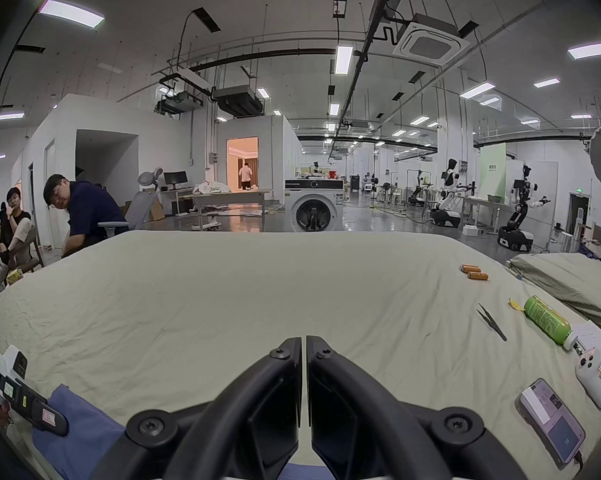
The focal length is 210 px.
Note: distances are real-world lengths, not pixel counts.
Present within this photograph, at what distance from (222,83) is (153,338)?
7.989 meters

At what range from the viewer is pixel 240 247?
84.0 centimetres

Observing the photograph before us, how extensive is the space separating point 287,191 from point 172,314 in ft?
5.987

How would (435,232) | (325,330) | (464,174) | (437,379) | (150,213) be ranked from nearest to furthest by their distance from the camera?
(437,379), (325,330), (435,232), (150,213), (464,174)

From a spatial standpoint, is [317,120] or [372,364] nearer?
[372,364]

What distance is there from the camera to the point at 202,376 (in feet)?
0.822

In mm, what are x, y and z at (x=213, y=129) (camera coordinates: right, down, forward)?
(-2959, -3762, 6263)

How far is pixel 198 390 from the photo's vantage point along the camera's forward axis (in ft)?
0.738

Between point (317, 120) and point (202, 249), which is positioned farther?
point (317, 120)

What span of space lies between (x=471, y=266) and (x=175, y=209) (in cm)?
667.9

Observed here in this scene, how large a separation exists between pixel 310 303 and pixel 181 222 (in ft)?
16.953

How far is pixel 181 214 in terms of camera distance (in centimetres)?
558.6

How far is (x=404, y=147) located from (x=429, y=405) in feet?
28.430

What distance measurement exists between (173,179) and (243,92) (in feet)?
10.271

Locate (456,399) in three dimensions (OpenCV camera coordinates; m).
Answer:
(0.208, 0.213, 0.179)

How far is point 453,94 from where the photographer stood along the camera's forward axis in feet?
15.442

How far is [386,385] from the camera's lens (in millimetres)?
232

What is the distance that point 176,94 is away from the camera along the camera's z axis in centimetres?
451.3

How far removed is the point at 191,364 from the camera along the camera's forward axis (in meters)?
0.269

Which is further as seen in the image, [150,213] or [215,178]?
[215,178]

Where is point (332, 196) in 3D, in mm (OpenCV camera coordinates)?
(315, -430, 2068)

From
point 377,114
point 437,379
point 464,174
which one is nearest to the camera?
point 437,379

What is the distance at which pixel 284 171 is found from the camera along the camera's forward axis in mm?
6926
